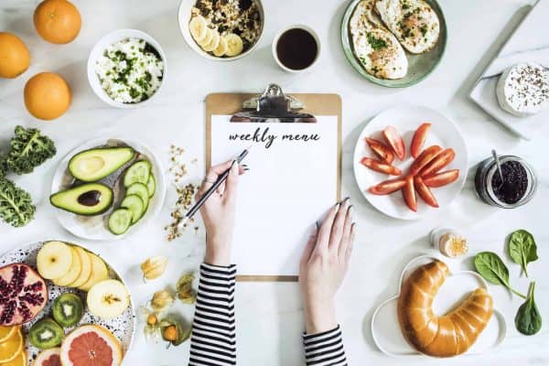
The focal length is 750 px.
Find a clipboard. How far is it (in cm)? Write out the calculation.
Position in the image: (274, 115)
Endpoints: (272, 84), (277, 280)
Span in pixels = √((277 - 272)² + (280 - 84)²) = 196 px
Actual span ≈ 32.8 cm
Distance = focal length × actual span / span in pixels = 750 × 32.8 / 196 = 125.5 cm
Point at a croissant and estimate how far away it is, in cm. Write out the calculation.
Position in the image: (435, 325)
Endpoints: (402, 288), (476, 339)
Span in pixels = √((476 - 402)² + (339 - 288)²) = 90 px
Actual span ≈ 15.0 cm
Distance = focal length × actual span / span in pixels = 750 × 15.0 / 90 = 125.0 cm
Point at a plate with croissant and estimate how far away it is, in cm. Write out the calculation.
Position in the image: (437, 314)
Endpoints: (372, 315), (500, 313)
Span in pixels = √((500 - 372)² + (315 - 313)²) = 128 px
Actual span ≈ 21.6 cm
Distance = focal length × actual span / span in pixels = 750 × 21.6 / 128 = 126.6 cm
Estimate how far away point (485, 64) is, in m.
1.259
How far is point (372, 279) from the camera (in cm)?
126.9
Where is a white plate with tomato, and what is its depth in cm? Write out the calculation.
Position in the image: (410, 162)
Endpoints: (360, 188), (461, 134)
Span in pixels = √((461 - 360)² + (188 - 134)²) = 115 px
Actual span ≈ 19.2 cm
Distance = focal length × actual span / span in pixels = 750 × 19.2 / 115 = 125.2 cm
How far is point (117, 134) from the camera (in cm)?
125.7
